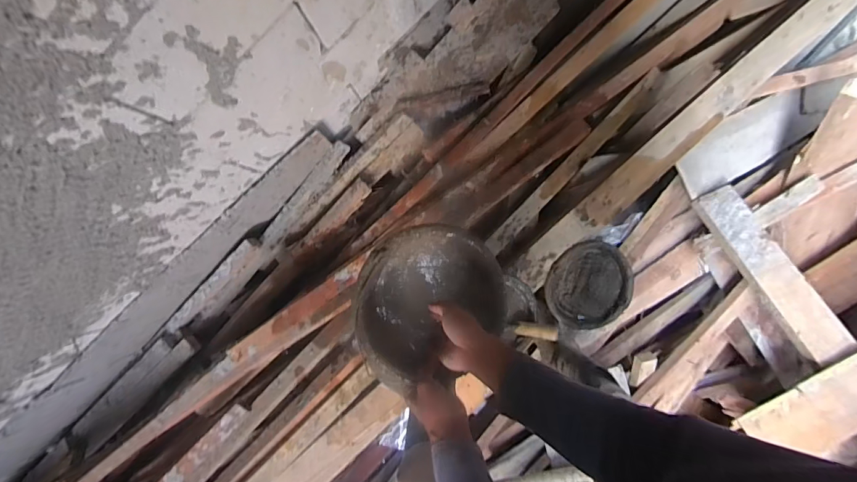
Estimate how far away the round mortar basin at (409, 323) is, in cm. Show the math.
Opposite edges: (358, 345), (494, 256)
True size ≈ 27.4 cm
Size in the image = sqrt((494 - 358)^2 + (345 - 256)^2) = 163 px
Focal length ≈ 410 px
Distance = focal length * true size / size in the image = 410 * 27.4 / 163 = 68.9 cm
